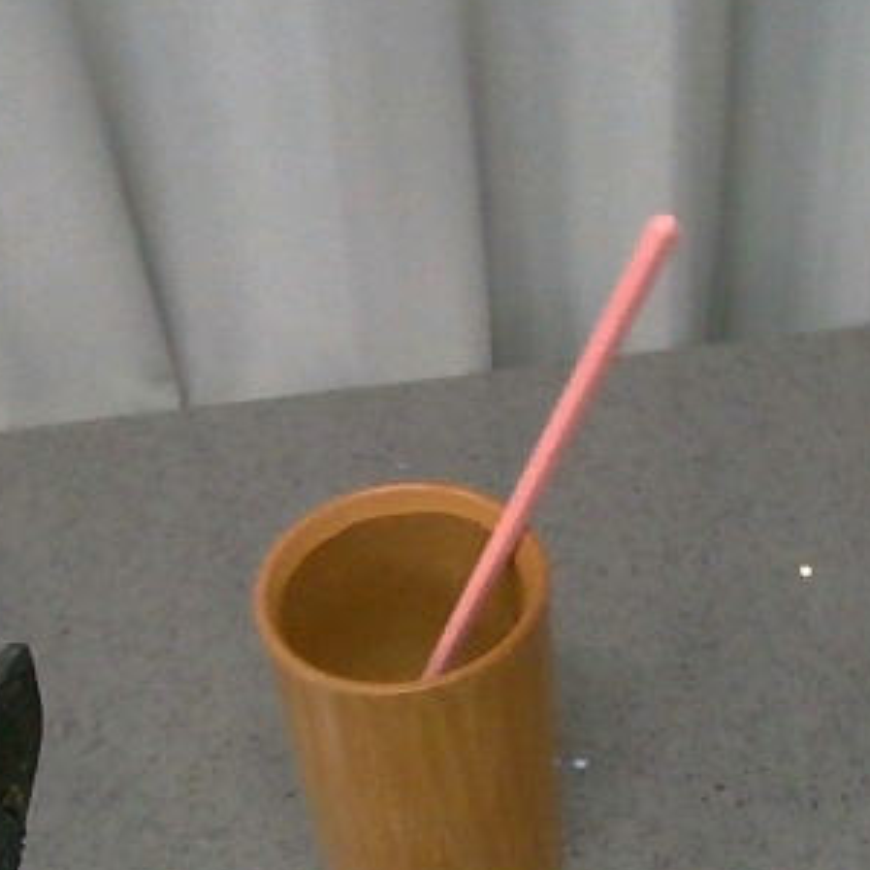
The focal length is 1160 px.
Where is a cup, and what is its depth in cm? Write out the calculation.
Pixel: (429, 778)
Edge pixels: (288, 729), (553, 717)
Size in pixels = sqrt((553 - 288)**2 + (729 - 717)**2) = 265 px
True size ~ 7.3 cm
Depth = focal length * true size / size in pixels = 1160 * 7.3 / 265 = 32.0 cm
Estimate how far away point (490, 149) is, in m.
0.594
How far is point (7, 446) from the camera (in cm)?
61.1
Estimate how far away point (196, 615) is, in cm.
49.7
